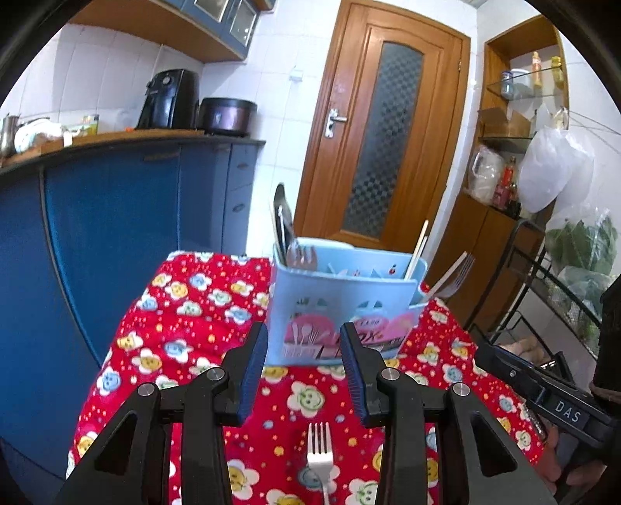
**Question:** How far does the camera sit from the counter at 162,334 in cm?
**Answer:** 26.9 cm

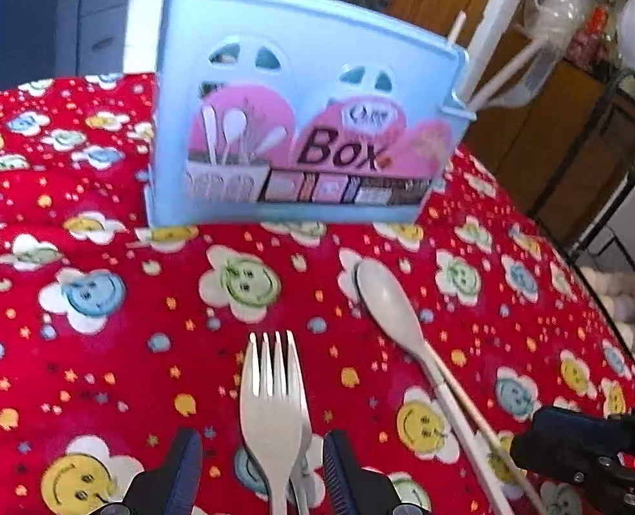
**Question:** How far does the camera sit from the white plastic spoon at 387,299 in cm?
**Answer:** 21.6 cm

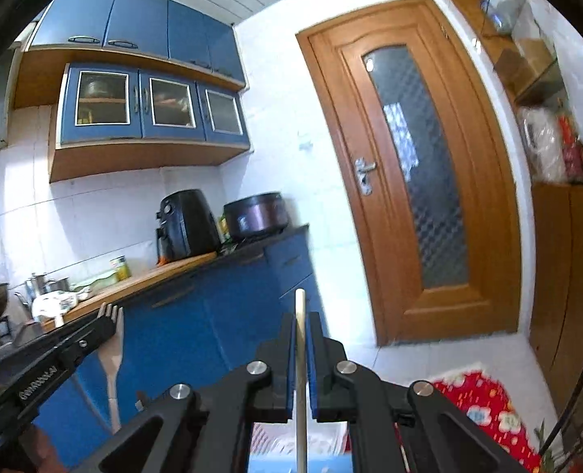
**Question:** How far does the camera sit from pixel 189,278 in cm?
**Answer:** 71.1 cm

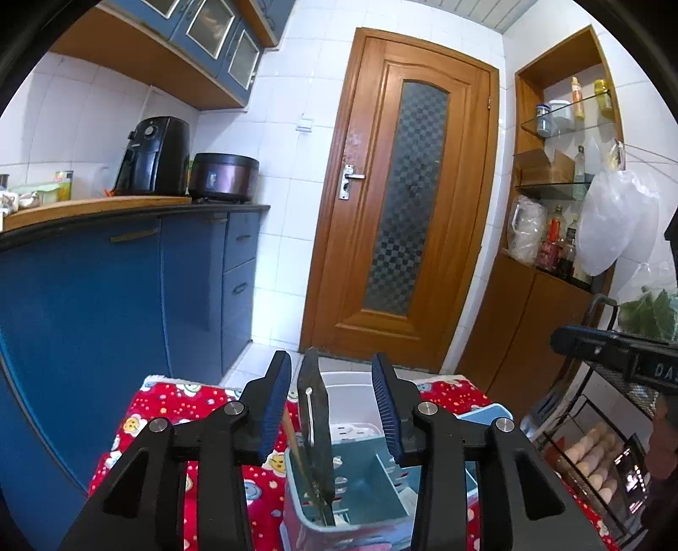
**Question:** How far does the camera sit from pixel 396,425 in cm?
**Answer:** 7.4 cm

